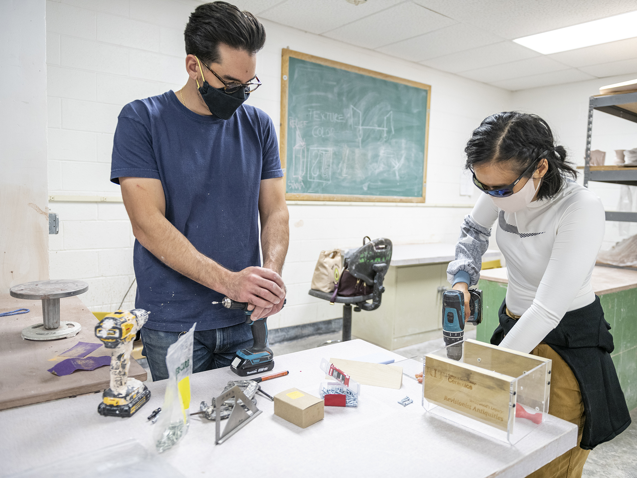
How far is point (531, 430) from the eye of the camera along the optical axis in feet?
2.94

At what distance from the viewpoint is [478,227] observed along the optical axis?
153 centimetres

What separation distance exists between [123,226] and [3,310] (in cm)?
145

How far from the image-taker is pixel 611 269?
2.76m

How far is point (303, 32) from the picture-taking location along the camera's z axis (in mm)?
3572

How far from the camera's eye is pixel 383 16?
322cm

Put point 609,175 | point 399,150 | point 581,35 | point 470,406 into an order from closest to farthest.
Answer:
point 470,406 → point 609,175 → point 581,35 → point 399,150

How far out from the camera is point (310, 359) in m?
1.27

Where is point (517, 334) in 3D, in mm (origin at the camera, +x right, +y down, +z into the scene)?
(520, 250, 1150)

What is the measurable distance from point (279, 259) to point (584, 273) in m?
0.83

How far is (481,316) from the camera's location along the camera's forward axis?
4.84ft

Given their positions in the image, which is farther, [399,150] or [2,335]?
[399,150]

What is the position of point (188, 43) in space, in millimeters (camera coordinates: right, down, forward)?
(-364, -545, 1258)

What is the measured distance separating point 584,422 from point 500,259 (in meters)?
3.20

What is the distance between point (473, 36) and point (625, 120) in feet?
6.82

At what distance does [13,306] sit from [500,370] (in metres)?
1.62

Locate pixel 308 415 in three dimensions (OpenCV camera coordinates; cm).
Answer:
(-2, 35, 89)

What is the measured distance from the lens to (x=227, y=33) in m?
1.16

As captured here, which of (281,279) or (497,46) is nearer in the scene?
(281,279)

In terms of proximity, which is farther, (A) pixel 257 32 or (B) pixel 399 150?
(B) pixel 399 150

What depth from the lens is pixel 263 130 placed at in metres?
1.40

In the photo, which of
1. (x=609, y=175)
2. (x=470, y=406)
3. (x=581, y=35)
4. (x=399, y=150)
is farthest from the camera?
(x=399, y=150)

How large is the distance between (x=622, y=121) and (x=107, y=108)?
4.68m
